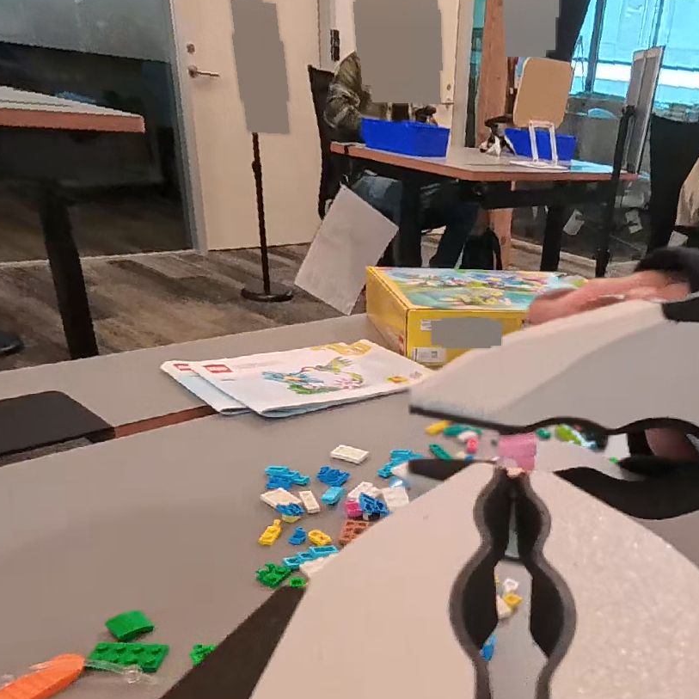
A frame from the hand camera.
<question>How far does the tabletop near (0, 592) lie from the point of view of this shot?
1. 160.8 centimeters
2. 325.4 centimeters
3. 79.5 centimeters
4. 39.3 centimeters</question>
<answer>4</answer>
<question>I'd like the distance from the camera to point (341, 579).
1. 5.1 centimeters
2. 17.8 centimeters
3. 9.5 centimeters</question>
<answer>3</answer>
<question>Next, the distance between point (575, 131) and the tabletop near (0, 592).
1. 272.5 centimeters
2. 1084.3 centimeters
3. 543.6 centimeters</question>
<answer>3</answer>
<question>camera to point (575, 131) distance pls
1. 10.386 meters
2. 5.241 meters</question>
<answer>2</answer>
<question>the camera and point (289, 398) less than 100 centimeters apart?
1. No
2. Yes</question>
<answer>2</answer>
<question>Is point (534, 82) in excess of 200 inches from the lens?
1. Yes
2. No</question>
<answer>2</answer>
